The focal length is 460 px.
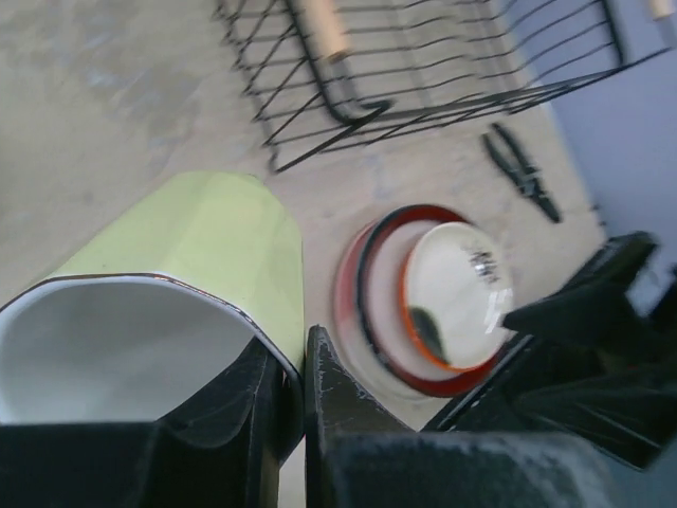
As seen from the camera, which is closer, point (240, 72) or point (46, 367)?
point (46, 367)

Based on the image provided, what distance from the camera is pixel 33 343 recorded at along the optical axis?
0.409ft

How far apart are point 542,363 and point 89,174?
22.02 inches

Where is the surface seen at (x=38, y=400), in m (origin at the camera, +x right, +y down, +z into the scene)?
(-0.087, 0.043, 0.128)

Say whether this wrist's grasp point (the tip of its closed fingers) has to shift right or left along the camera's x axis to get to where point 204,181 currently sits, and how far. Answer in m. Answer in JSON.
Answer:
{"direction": "left", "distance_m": 0.035}

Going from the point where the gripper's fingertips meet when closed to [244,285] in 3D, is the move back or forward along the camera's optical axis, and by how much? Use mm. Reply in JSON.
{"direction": "back", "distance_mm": 29}

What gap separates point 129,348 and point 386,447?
0.141 m

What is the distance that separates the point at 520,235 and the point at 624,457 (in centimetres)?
38.6

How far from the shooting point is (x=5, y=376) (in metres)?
0.117

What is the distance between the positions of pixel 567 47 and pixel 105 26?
24.97 inches

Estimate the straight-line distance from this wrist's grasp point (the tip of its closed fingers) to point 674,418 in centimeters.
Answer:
25.1

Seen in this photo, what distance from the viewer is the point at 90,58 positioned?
1.258ft

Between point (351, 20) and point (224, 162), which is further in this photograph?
point (351, 20)

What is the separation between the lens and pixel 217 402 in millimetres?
82

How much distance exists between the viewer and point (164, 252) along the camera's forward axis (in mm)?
114

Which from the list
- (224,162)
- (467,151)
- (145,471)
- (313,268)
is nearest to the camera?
(145,471)

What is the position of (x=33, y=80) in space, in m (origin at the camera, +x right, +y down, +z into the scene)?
(-0.249, -0.141, 0.359)

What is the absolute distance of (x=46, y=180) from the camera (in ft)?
1.162

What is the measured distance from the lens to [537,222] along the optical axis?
0.654 metres

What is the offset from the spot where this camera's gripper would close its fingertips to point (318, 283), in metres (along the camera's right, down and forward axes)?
(-0.007, 0.005, 0.319)

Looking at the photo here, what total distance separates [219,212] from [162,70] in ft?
1.102

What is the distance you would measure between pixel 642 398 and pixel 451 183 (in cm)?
35.5

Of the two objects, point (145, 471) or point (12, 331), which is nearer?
point (145, 471)

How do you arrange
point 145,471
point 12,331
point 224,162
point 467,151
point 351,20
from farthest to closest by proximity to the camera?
point 467,151
point 351,20
point 224,162
point 12,331
point 145,471

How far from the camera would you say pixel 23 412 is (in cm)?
12.3

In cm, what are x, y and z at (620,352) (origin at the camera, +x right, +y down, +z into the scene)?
(20.5, 7.2, 33.8)

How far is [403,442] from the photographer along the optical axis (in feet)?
0.108
